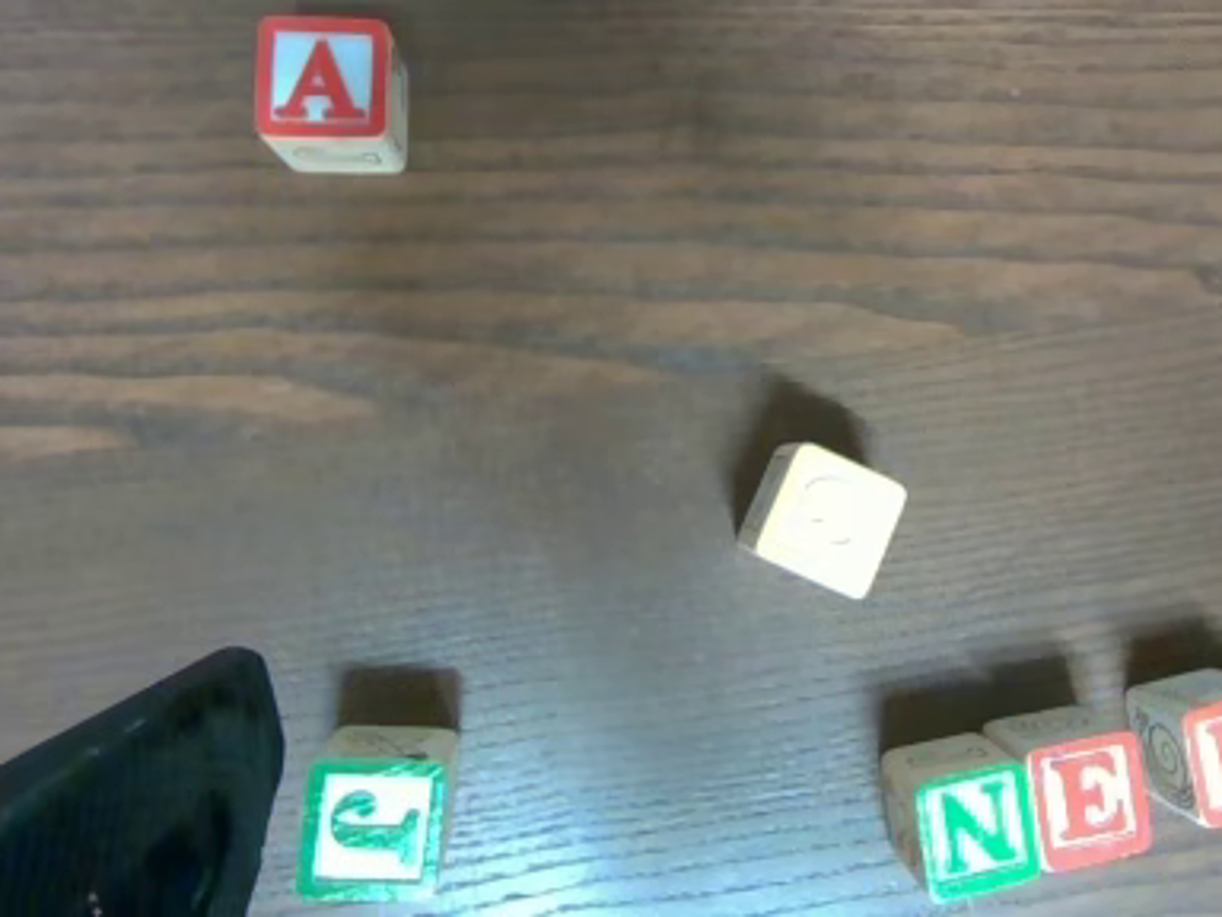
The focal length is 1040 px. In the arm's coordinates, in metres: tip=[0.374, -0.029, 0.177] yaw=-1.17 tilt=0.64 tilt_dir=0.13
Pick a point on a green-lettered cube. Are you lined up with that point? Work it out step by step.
Green-lettered cube: at (956, 784)
Spot straight below the gripper: (628, 576)
Error right in the picture ≈ 0.078 m
Error up in the picture ≈ -0.048 m
Picture right, in the arm's axes = (cos(yaw), sin(yaw)) = (cos(-1.17), sin(-1.17)) = (0.390, -0.921)
Picture up, in the arm's axes = (-sin(yaw), cos(yaw)) = (0.921, 0.390)
Move = error right × picture right + error up × picture up = 0.078 × (0.390, -0.921) + (-0.048) × (0.921, 0.390) = (-0.014, -0.091) m
Target = tip + move = (0.374, -0.029) + (-0.014, -0.091) = (0.360, -0.120) m
Distance to move = √((-0.014)² + (-0.091)²) = 0.092 m
Lined up (within 0.02 m)? 0.092 ≥ 0.02, so no
